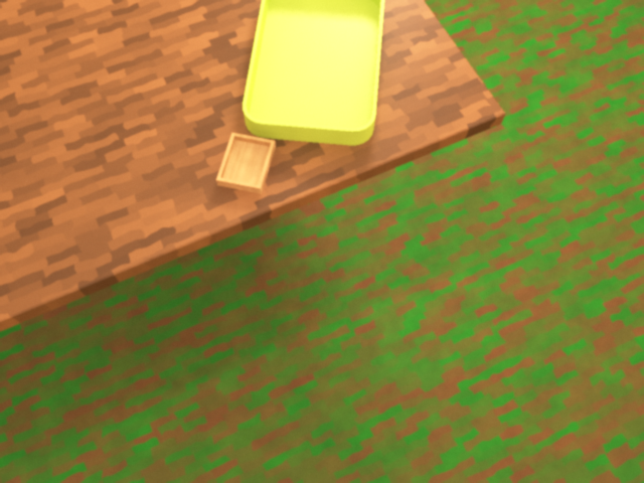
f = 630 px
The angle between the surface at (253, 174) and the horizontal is 0 degrees.
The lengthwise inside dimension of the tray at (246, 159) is 73 mm.
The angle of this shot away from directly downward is 25 degrees.
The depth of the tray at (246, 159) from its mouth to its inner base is 11 mm.
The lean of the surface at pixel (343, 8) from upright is 90 degrees.
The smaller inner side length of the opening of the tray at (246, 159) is 55 mm.
